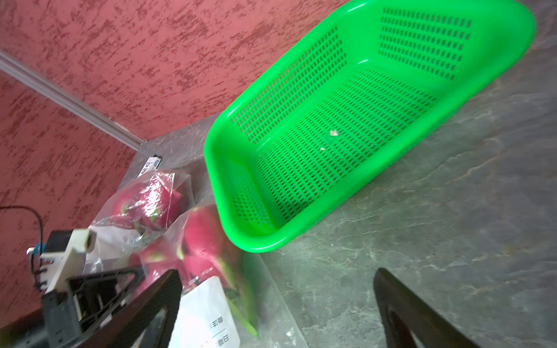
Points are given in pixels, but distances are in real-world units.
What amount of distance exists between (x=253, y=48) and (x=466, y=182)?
1.401 feet

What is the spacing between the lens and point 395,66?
0.331 meters

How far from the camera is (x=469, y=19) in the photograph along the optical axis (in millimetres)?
219

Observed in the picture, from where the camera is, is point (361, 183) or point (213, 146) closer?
point (361, 183)

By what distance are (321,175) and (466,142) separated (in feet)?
0.598

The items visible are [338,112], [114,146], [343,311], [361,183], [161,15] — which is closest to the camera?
[361,183]

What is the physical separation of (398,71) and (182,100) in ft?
1.827

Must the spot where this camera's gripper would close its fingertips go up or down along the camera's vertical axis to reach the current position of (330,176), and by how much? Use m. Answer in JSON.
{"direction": "up", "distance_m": 0.042}

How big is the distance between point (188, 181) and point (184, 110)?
0.306 meters

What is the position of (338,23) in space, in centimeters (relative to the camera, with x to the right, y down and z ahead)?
(11.1, -23.9, 34.0)

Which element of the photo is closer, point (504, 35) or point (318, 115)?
point (504, 35)

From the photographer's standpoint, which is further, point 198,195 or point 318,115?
point 198,195

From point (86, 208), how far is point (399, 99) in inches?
36.64

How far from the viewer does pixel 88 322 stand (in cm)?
23.0

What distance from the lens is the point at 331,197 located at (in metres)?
0.191

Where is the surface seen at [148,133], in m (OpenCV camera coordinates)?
(-0.496, -0.136, 0.765)

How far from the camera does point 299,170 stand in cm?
33.8

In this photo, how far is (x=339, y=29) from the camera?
345 millimetres

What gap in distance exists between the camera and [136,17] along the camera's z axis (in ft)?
1.334

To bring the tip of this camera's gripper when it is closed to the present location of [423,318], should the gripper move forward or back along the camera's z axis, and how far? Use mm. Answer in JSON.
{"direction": "back", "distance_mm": 31}

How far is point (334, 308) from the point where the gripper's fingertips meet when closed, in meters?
0.181

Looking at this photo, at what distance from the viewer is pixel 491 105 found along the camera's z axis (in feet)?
0.803

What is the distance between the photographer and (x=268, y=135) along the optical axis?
0.405 meters

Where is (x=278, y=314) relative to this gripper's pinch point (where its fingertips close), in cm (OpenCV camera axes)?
(0.4, 12.5, 15.9)

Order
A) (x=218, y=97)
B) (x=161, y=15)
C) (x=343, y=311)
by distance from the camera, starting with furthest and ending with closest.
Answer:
(x=218, y=97)
(x=161, y=15)
(x=343, y=311)

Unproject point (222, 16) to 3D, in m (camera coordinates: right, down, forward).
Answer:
(-0.104, -0.282, 0.385)

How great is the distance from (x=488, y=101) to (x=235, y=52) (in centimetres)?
44.6
